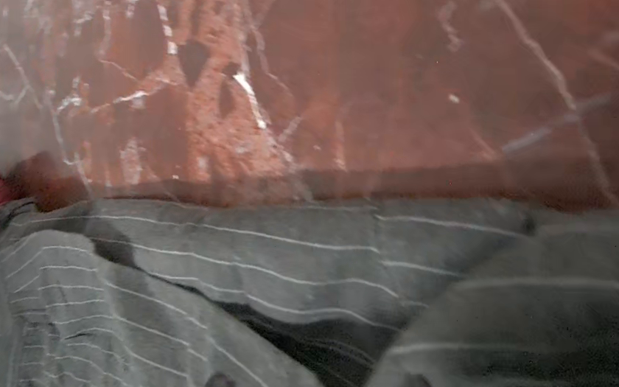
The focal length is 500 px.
> Please report the distance between the lens and the spot at pixel 608,61.
[A] 33 centimeters
[B] 11 centimeters
[C] 19 centimeters
[D] 6 centimeters
B
> At what distance from the camera does the spot at pixel 415,92 appear?
[A] 14 centimeters
[B] 28 centimeters
[C] 54 centimeters
[D] 105 centimeters
A
> between the spot at pixel 323,23 and the spot at pixel 42,278 which is further from camera
[A] the spot at pixel 42,278
[B] the spot at pixel 323,23
A
> Estimate depth: the spot at pixel 403,1.
[A] 14 centimeters
[B] 29 centimeters
[C] 60 centimeters
[D] 7 centimeters
A
> please estimate depth for the spot at pixel 244,24
[A] 28 centimeters
[B] 20 centimeters
B
> Estimate how far from the lens the spot at pixel 321,270 is.
[A] 16 centimeters
[B] 2 centimeters
[C] 4 centimeters
[D] 8 centimeters
A
> Estimate the distance that separates the spot at pixel 42,278 and the spot at pixel 321,270.
[A] 17 centimeters
[B] 11 centimeters
[C] 27 centimeters
C
